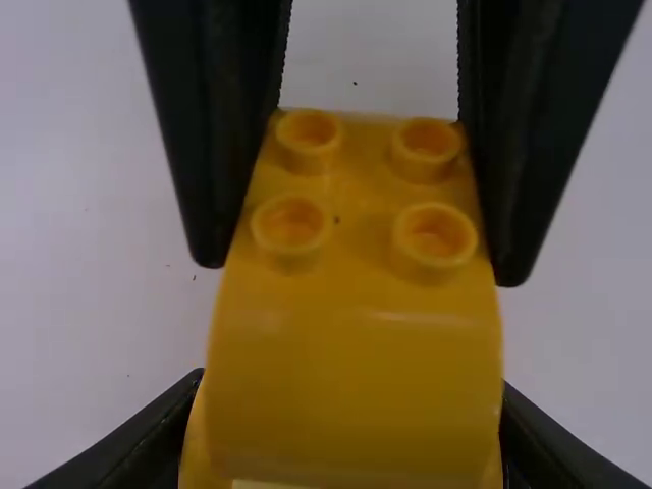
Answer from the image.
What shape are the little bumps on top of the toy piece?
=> Round, hollow cylinders
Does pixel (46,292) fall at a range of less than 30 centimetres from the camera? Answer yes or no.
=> Yes.
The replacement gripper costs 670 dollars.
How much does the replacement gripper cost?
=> 670 dollars
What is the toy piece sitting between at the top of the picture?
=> Two black gripper fingers
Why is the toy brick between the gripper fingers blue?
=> It isn't blue; the toy brick is yellow-orange.
